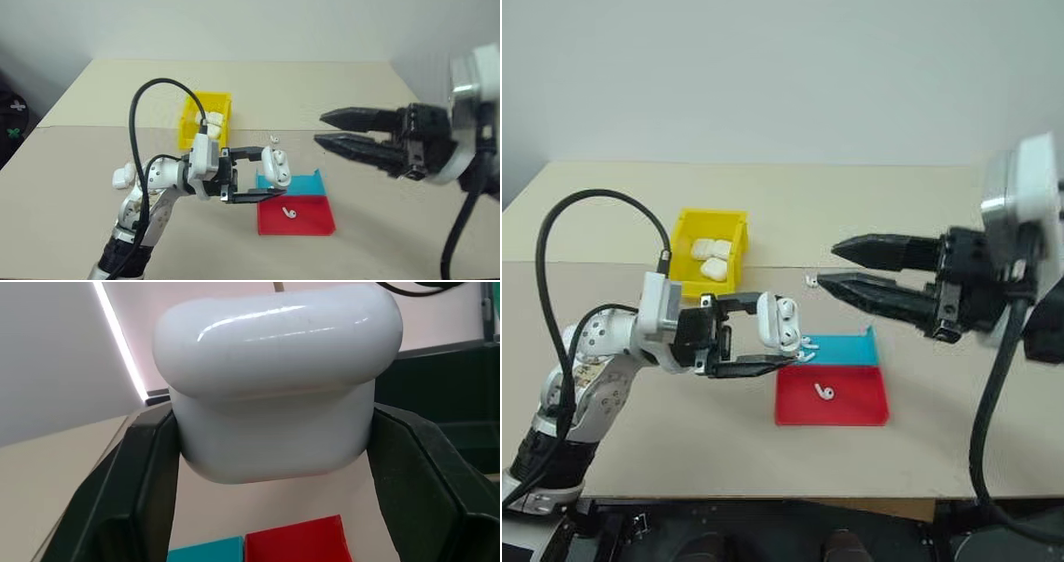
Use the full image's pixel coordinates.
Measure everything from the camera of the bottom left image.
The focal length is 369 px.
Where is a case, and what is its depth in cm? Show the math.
Position in the image: (277, 395)
Endpoints: (170, 395), (375, 376)
Span in pixels = sqrt((375 - 170)**2 + (395 - 376)**2) = 206 px
Actual span ~ 4.4 cm
Distance from the camera = focal length * actual span / span in pixels = 369 * 4.4 / 206 = 7.9 cm
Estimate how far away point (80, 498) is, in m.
0.06
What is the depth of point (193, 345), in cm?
6.8
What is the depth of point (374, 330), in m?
0.07
